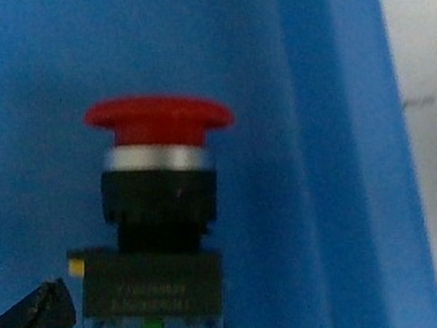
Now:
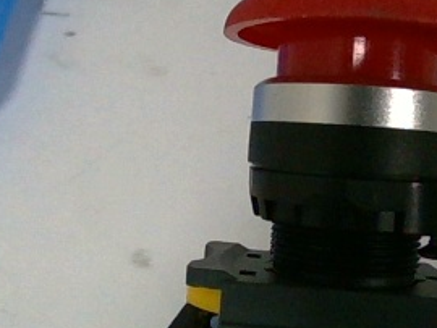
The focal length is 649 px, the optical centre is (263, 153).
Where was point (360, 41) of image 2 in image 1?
moved
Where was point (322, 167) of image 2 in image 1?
moved
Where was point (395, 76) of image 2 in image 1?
moved
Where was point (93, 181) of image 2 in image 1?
out of view
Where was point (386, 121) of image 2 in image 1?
moved
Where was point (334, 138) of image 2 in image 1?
moved
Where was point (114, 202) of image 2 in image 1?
out of view
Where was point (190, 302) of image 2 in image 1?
on the gripper
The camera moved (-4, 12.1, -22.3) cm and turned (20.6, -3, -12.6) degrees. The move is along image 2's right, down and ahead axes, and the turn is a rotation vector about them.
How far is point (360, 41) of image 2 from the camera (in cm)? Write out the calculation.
Same point in image 1: it moved, so can't triangulate
Depth by eye ≈ 7.9 cm
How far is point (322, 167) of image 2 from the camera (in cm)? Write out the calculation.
Same point in image 1: it moved, so can't triangulate
Depth by eye ≈ 7.8 cm
